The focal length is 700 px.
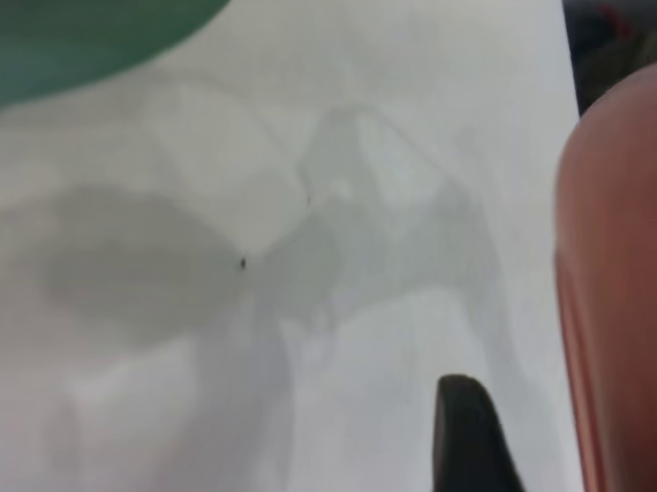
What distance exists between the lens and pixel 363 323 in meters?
0.428

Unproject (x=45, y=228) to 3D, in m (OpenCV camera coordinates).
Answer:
(-0.112, -0.007, 0.282)

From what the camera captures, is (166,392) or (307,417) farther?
(307,417)

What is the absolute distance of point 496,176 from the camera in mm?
587

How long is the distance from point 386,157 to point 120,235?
216 mm

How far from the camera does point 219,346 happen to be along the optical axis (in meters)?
0.339

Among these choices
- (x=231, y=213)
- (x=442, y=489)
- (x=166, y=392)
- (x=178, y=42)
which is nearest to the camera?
(x=442, y=489)

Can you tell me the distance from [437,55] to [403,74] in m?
0.052

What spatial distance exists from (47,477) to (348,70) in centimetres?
29.7

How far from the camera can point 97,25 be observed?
21.5 cm

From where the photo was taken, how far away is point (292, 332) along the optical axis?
379mm

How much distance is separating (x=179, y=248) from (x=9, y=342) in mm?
89

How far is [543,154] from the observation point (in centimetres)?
66.4

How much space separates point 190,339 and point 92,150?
95 millimetres

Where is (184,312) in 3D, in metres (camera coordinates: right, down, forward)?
(-0.067, 0.031, 0.327)

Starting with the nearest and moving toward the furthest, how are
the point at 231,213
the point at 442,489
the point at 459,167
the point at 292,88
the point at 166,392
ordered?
the point at 442,489 < the point at 166,392 < the point at 231,213 < the point at 292,88 < the point at 459,167

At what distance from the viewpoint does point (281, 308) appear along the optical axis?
14.78 inches

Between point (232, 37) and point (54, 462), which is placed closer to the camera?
point (54, 462)

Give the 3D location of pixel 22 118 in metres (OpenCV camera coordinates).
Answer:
(-0.121, -0.051, 0.282)

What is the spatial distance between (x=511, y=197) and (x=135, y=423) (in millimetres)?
402

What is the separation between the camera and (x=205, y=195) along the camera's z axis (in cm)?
34.7

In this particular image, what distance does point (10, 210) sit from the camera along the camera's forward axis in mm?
273

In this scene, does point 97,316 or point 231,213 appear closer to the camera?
point 97,316
